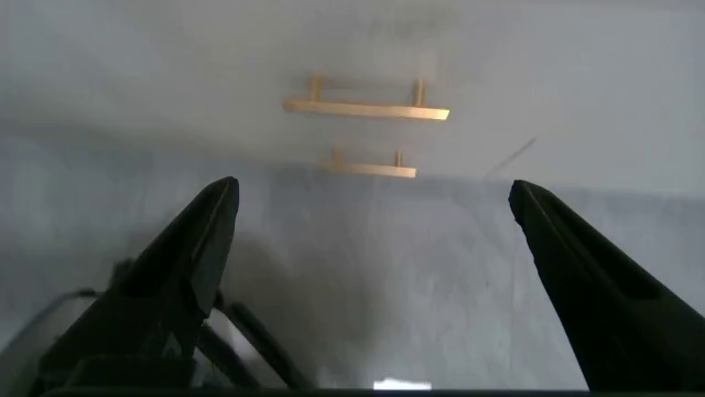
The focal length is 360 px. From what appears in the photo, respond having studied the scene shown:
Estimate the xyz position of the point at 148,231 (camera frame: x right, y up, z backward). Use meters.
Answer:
(-0.394, -0.067, -0.698)

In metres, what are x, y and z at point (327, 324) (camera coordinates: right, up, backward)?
(-0.042, -0.236, -0.663)

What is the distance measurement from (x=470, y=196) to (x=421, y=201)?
91 mm

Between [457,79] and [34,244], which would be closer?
[457,79]

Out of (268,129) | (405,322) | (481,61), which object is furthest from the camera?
(405,322)

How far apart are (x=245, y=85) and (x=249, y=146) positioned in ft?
0.707

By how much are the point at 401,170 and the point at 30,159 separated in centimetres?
74.3

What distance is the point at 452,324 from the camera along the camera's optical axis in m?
0.643

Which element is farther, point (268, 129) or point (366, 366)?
point (366, 366)

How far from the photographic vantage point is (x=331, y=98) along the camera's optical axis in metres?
0.341

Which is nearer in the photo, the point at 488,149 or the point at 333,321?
the point at 488,149

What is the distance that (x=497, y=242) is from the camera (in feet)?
2.141

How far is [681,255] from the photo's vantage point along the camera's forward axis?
633mm

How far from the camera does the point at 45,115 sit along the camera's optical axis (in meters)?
0.455

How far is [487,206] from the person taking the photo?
0.659 metres

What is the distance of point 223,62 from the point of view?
0.949 feet

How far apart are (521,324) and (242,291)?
51.0cm

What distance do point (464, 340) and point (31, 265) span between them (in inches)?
33.38

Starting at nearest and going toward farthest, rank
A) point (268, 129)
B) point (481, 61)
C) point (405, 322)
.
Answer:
point (481, 61), point (268, 129), point (405, 322)

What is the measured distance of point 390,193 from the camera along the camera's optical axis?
26.38 inches

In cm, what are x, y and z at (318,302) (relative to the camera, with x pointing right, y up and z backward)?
(-5.9, -19.6, -66.6)

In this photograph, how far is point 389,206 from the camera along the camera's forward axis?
66.8 centimetres

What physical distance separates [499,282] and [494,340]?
0.101 m
